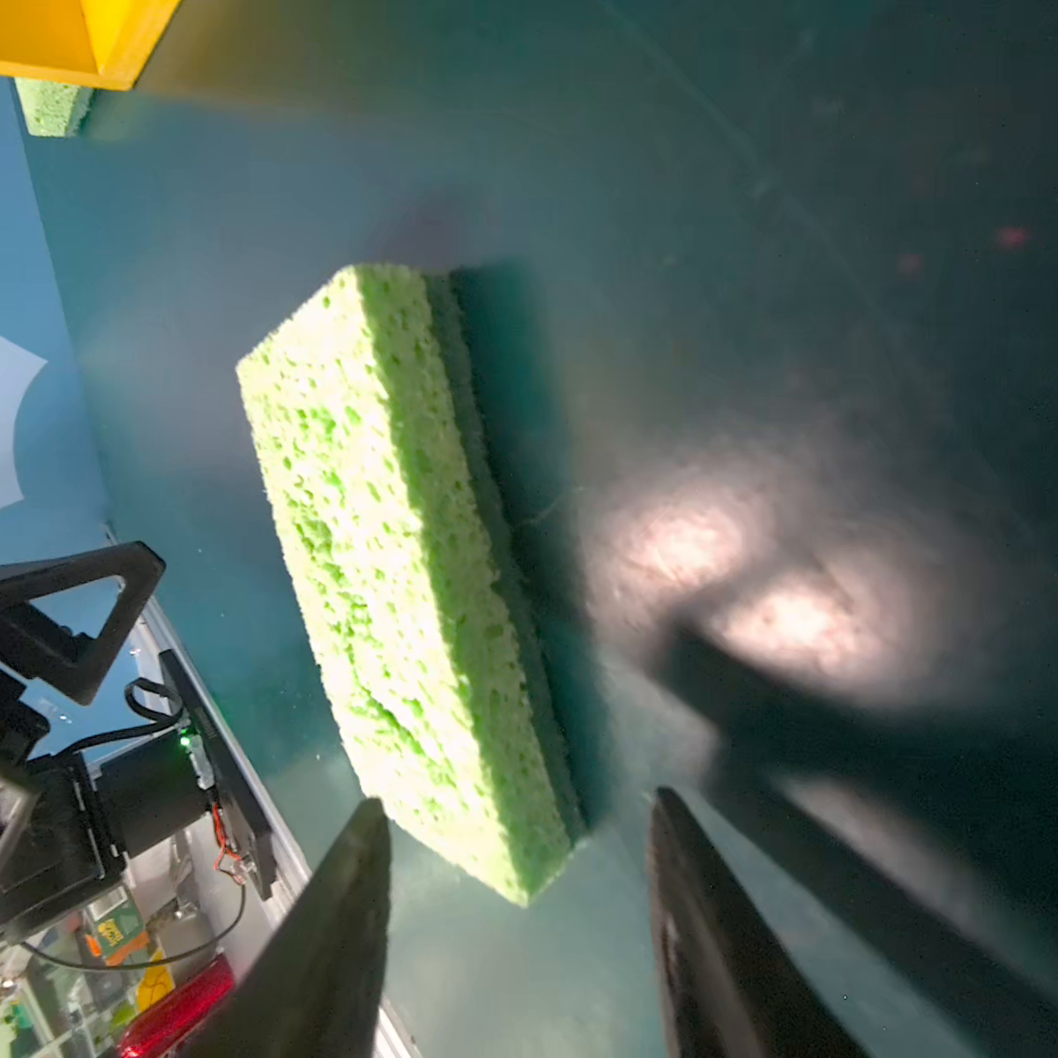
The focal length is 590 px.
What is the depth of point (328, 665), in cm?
14.6
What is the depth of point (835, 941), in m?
0.09
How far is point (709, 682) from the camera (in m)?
0.10
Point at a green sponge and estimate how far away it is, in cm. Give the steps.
Position in the image: (422, 644)
Endpoints: (317, 294), (496, 891)
Apparent size = √((496 − 317)² + (891 − 294)²) = 623 px
Real size ≈ 11.3 cm
Depth = focal length × real size ÷ apparent size = 590 × 11.3 ÷ 623 = 10.7 cm
